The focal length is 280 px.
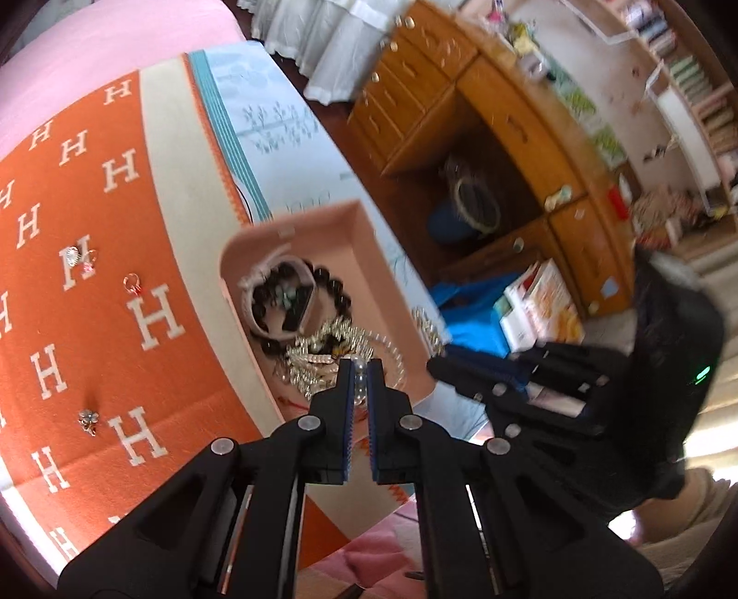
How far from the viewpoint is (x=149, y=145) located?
223 millimetres

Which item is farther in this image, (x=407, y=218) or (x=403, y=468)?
(x=407, y=218)

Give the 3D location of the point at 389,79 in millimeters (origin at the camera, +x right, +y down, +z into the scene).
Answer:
(111, -831, 890)

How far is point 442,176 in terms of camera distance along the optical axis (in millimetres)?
1378

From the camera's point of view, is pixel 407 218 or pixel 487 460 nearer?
pixel 487 460

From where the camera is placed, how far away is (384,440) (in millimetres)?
75

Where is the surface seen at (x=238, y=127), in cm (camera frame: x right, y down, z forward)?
(-14.5, -19.0, 27.0)

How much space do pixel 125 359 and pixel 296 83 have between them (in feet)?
5.02

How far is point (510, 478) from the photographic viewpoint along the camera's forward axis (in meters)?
0.05

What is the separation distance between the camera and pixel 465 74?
0.65 m

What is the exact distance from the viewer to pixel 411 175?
4.250 ft

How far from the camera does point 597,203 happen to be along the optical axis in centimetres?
52.4

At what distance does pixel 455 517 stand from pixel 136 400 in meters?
0.25

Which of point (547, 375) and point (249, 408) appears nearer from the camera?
point (547, 375)

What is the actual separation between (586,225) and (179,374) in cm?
89.0

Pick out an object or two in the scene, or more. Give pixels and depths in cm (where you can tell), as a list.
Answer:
- orange H-patterned blanket (152, 184): 21.8 cm
- pink tray (364, 221): 24.8 cm
- ring (131, 282)
- round brooch (71, 256)
- pearl necklace (360, 362)
- small flower earring (87, 417)

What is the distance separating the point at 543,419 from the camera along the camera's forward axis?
0.337ft

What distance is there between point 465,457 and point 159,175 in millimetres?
332
